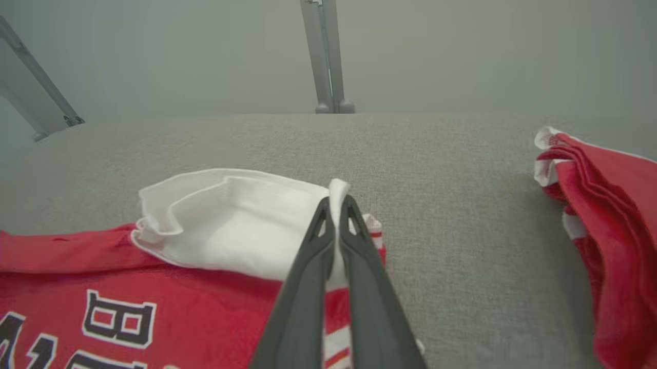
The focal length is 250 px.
**Question:** Which of the two, the spot at pixel [173, 137] or the spot at pixel [540, 208], is further from the camera? Tell me briefly.
**Answer:** The spot at pixel [173, 137] is further.

**Question:** Depth reading at the spot at pixel [471, 311]? Tell me briefly.
**Answer:** The spot at pixel [471, 311] sits about 5.7 in away.

**Question:** Please give distance of the spot at pixel [471, 311] from the spot at pixel [566, 177]. Tell me briefly.
**Answer:** Roughly 3.8 in in a straight line.

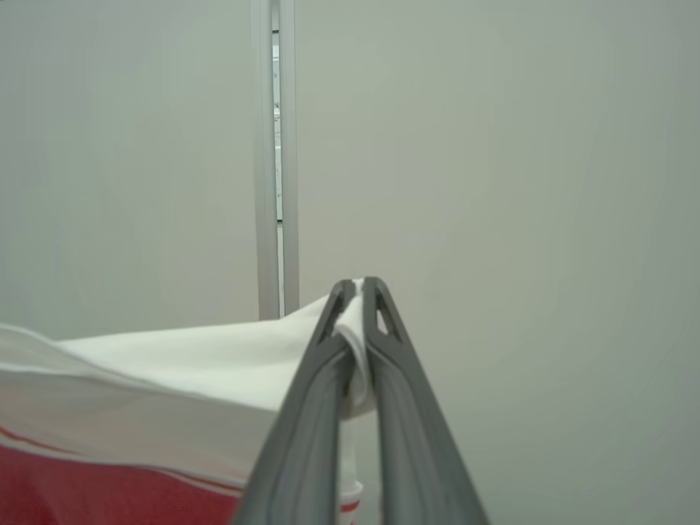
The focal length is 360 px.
**Question:** Which of the two, the spot at pixel [553, 297] or the spot at pixel [3, 313], is further from the camera? Tell me briefly.
**Answer:** The spot at pixel [3, 313] is further.

**Question:** Depth reading at the spot at pixel [326, 46]? Tell me briefly.
**Answer:** The spot at pixel [326, 46] sits about 26.0 in away.

**Question:** Please give distance of the spot at pixel [239, 106] from the spot at pixel [3, 313]. Tell me briefly.
**Answer:** Roughly 27.9 in in a straight line.

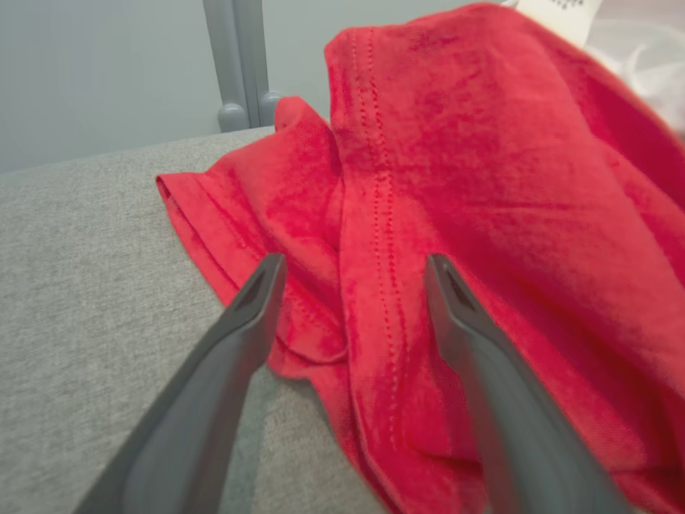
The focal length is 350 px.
**Question:** Which of the two, the spot at pixel [589, 135] or the spot at pixel [175, 392], is further from the camera? Tell me briefly.
**Answer:** The spot at pixel [589, 135] is further.

**Question:** Depth reading at the spot at pixel [83, 260]? Tell me briefly.
**Answer:** The spot at pixel [83, 260] sits about 5.4 in away.

**Question:** Please give distance of the spot at pixel [589, 135] from the spot at pixel [175, 392]. Tell me briefly.
**Answer:** Roughly 4.5 in in a straight line.

